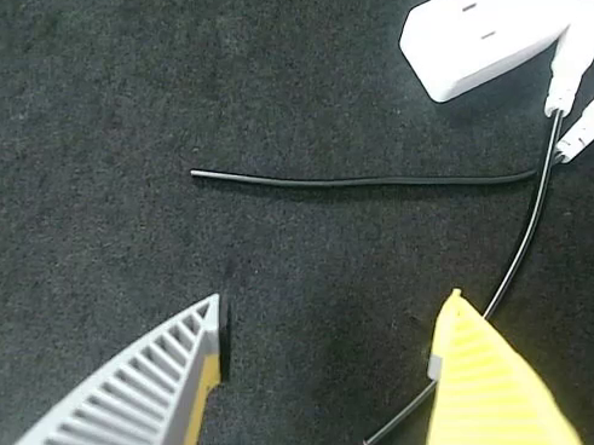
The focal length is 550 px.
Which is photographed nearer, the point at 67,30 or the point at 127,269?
the point at 127,269

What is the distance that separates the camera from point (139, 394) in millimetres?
94

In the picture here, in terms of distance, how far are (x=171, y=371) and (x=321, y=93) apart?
12.6 centimetres

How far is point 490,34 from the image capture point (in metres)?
0.190

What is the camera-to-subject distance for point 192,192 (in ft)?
0.609

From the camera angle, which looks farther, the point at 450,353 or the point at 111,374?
the point at 450,353

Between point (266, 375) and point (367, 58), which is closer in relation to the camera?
point (266, 375)

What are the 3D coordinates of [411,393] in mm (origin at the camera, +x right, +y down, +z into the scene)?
(35, 53, 174)

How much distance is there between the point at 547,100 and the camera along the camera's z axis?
0.195 metres

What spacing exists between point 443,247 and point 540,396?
8.4cm

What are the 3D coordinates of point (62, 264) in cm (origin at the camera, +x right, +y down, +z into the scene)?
(-7.7, 1.4, 17.7)

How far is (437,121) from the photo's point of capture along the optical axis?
0.198m

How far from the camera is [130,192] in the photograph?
0.605ft

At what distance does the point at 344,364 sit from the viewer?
0.573ft

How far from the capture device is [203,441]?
16.6 centimetres

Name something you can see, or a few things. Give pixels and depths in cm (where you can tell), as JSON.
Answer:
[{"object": "socket", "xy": [484, 28], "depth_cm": 18.9}, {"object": "black cable", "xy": [363, 180]}]
